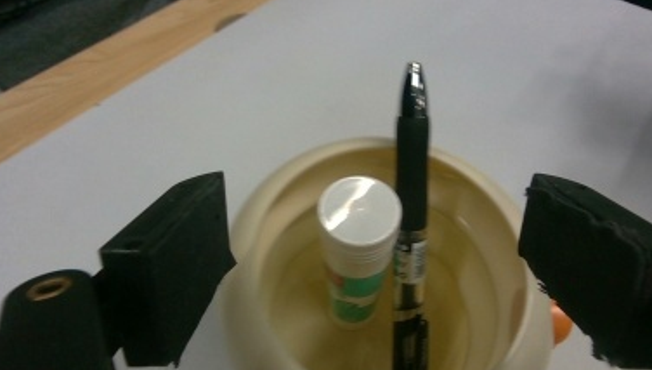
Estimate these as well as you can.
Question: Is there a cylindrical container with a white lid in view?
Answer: Yes, a cylindrical container with a white lid is in view.

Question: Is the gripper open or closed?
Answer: The gripper is open, with its two dark jaws held apart.

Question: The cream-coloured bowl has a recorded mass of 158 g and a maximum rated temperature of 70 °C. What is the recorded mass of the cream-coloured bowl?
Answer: 158 g

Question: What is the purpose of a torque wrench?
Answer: A torque wrench is used to tighten a fastener to a specified torque.

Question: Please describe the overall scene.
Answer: A cream-coloured round bowl rests on a pale surface and holds a black pen and a small white-topped cylinder with green markings. Two dark gripper jaws appear on either side of the bowl. A wooden edge runs across the upper left, and part of an orange object is visible behind the bowl on the right.

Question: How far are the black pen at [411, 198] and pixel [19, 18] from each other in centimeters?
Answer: 186.3 cm

